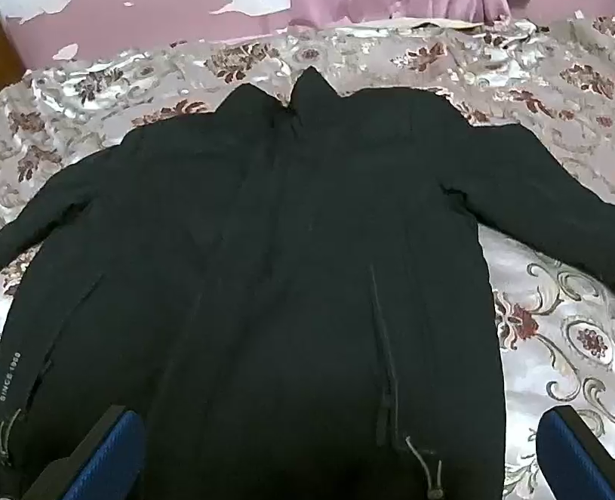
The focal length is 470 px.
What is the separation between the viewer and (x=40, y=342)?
1.312 feet

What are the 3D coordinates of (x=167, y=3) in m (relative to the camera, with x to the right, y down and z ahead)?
(-0.440, -0.766, 1.259)

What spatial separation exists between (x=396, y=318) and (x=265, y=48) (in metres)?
0.86

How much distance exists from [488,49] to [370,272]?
86.1cm

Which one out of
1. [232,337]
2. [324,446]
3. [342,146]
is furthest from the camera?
[342,146]

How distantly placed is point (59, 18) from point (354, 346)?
1.55 metres

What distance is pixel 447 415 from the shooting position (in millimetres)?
303

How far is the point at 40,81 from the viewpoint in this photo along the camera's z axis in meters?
1.16

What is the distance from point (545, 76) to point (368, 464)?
987 millimetres

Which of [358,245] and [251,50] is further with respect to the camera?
[251,50]

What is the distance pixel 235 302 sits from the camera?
1.369 ft

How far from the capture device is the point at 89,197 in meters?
0.53

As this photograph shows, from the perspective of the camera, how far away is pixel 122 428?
9.7cm

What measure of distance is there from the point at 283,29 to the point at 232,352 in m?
1.18

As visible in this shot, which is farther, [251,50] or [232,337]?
[251,50]

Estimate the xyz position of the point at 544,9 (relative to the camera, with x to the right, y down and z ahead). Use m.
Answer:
(0.693, -0.735, 1.132)

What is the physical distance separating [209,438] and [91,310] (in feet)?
0.61

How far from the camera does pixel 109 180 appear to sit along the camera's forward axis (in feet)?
1.80

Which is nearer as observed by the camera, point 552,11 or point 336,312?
point 336,312

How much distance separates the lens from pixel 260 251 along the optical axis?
1.457 feet

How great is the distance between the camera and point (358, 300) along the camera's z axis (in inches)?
15.78

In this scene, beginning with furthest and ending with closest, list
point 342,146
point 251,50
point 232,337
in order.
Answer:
point 251,50 → point 342,146 → point 232,337

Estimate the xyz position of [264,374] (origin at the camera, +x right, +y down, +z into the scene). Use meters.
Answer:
(-0.035, 0.098, 0.359)
